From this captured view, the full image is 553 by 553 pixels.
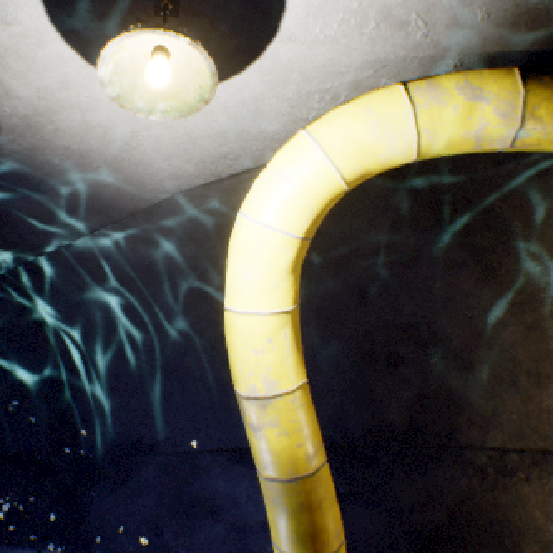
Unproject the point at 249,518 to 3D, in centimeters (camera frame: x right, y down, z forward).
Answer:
(-25, 201, 447)

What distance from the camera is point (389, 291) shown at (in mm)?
4141

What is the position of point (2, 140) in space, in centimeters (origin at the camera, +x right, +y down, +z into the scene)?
(-174, -87, 313)

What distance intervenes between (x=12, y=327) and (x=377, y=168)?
4630mm

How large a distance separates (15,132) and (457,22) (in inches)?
98.0

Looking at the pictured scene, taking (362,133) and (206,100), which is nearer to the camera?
(206,100)

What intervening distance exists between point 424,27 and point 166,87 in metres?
1.23

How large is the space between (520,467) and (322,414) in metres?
1.42

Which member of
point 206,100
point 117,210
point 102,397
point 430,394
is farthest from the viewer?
point 102,397

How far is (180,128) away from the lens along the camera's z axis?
3.12 metres

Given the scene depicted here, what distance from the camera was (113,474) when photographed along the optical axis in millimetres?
5462

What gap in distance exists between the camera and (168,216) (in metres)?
4.11

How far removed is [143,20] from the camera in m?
2.42

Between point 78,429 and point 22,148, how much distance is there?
3.68m

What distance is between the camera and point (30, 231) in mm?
4182

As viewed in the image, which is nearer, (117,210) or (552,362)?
(117,210)

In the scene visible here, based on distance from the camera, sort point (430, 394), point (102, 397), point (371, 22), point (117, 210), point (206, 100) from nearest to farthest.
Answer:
point (206, 100)
point (371, 22)
point (117, 210)
point (430, 394)
point (102, 397)

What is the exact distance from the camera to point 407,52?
2.69 m

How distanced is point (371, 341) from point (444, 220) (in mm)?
1063

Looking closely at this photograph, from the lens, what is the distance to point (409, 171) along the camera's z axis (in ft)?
11.9

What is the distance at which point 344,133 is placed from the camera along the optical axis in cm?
271

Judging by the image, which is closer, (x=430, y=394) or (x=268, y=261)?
(x=268, y=261)

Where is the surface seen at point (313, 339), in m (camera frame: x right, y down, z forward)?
(0.26, 0.50, 4.34)
